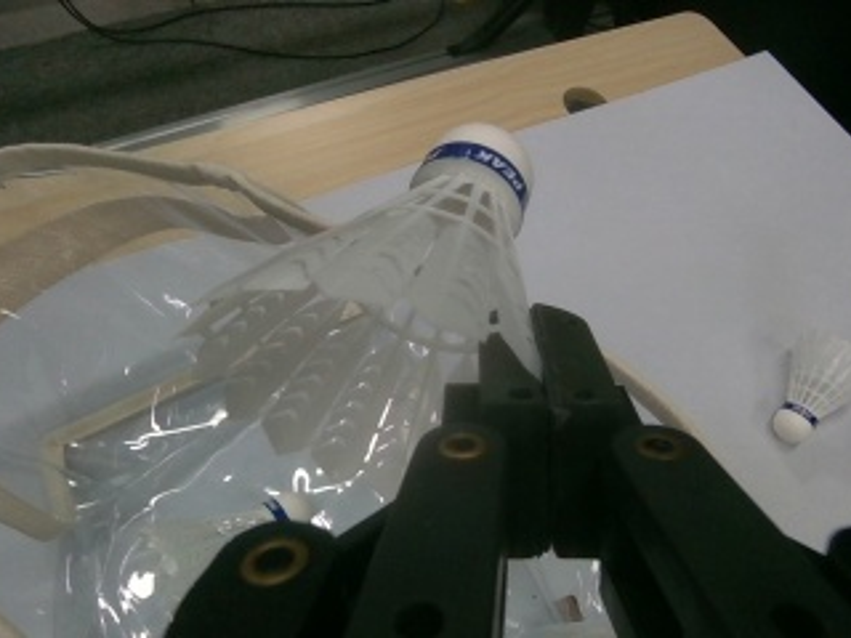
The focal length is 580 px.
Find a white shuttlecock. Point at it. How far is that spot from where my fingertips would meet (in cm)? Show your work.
Where the fingertips would meet: at (524, 352), depth ≈ 11.2 cm
White shuttlecock: at (836, 368), depth ≈ 40.3 cm
Ahead = object depth − fingertip depth = 40.3 − 11.2 = 29.1 cm
Right of the fingertips ≈ 24.8 cm
Down from the fingertips ≈ 2.9 cm
Distance = √(ahead² + right² + down²) = √(29.1² + 24.8² + 2.9²) = 38.3 cm
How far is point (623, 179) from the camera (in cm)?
50.1
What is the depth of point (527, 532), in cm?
8.1
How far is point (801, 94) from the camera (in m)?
0.620
